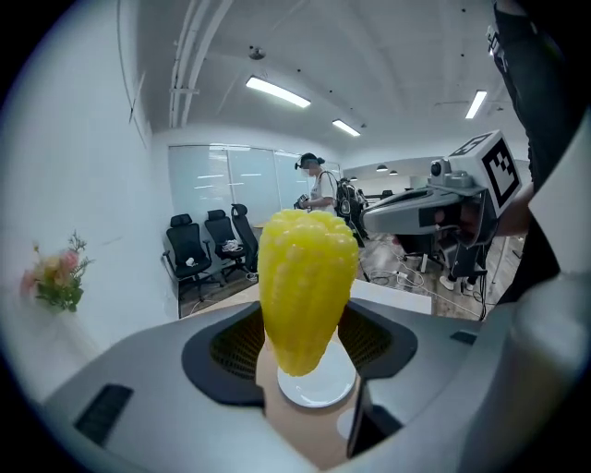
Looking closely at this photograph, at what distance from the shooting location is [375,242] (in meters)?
2.705

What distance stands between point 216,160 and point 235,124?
2.722 feet

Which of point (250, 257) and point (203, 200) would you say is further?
point (203, 200)

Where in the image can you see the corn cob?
[306, 287]

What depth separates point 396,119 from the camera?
259.0 centimetres

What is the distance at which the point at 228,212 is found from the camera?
222.0cm

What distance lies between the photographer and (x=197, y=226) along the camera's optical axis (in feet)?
5.799

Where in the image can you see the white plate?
(318,388)

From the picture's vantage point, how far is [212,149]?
190.5cm

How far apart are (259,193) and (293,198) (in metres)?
0.862

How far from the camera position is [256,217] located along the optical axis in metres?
2.579

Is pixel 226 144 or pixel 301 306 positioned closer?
pixel 301 306

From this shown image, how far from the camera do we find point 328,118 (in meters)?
2.710

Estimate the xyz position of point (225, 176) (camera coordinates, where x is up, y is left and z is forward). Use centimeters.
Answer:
(95.3, 121.2, 213.3)

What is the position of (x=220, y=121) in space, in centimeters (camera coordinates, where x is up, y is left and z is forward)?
(196.0, 134.9, 188.1)

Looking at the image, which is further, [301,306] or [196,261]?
[196,261]

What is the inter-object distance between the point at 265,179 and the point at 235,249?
4.993 ft

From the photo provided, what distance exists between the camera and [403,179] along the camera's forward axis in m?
3.339

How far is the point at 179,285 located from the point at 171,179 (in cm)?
158.7
